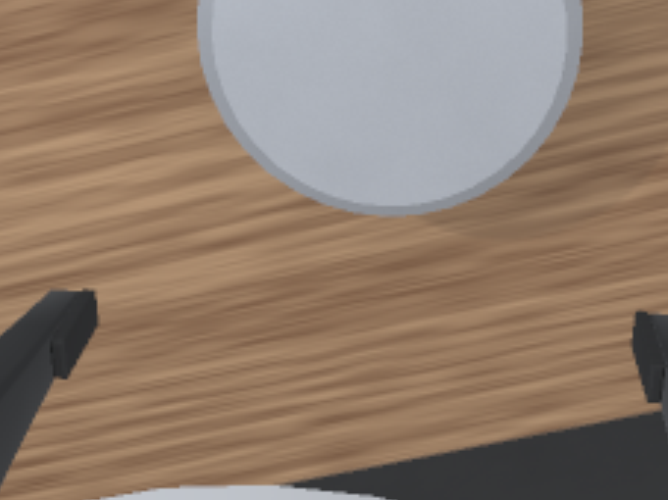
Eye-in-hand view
Give me the depth of the can located at (389, 25).
A. 0.240 metres
B. 0.490 metres
C. 1.001 metres
-> A
Depth of the surface at (13, 16) from the viewer?
A. 0.281 metres
B. 1.104 metres
C. 2.186 metres
D. 0.557 metres
-> A
From where the camera stands, is the surface at (348, 7) or the surface at (139, 45) closer?
A. the surface at (348, 7)
B. the surface at (139, 45)
-> A
Does the surface at (489, 466) appear closer to the camera than the surface at (598, 345) in this picture?
A. No
B. Yes
-> A
The surface at (572, 45) vs the surface at (401, 439): is the first one nearer the camera?
A. Yes
B. No
-> A
